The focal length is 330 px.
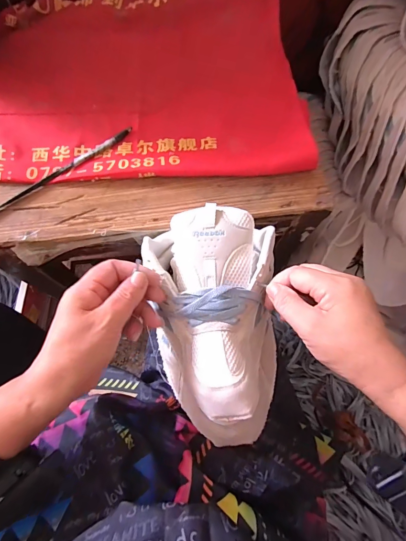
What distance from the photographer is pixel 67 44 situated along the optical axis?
0.433 metres

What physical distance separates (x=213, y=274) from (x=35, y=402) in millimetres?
184

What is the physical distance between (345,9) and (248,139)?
1.147 ft

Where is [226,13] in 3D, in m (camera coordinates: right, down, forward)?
(0.031, -0.351, 0.443)

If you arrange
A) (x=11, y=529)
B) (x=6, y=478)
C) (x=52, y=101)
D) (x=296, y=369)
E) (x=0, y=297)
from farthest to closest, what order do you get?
(x=296, y=369) → (x=0, y=297) → (x=52, y=101) → (x=11, y=529) → (x=6, y=478)

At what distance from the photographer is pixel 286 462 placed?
0.337 meters

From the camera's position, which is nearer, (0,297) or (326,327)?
(326,327)

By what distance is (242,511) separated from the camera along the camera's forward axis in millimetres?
310

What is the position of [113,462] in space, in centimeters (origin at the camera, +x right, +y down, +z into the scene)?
(-8.4, 17.8, 30.1)

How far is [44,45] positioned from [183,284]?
39.4 cm

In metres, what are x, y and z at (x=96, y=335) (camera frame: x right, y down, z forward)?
(-0.085, 0.052, 0.257)

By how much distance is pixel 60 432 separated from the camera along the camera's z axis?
0.330 meters

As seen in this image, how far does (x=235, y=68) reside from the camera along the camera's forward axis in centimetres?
44.1

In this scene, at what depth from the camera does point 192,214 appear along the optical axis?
32.9 centimetres

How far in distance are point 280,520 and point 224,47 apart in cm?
56.7

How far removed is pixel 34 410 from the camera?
241 mm

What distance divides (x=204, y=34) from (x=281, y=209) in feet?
0.891

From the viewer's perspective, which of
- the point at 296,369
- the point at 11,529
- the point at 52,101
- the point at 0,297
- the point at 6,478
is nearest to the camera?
the point at 6,478

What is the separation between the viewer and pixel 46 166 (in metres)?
0.389

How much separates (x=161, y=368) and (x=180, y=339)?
0.223ft

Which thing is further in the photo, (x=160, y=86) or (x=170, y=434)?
(x=160, y=86)

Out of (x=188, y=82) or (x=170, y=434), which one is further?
(x=188, y=82)

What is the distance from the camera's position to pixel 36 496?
0.258 meters
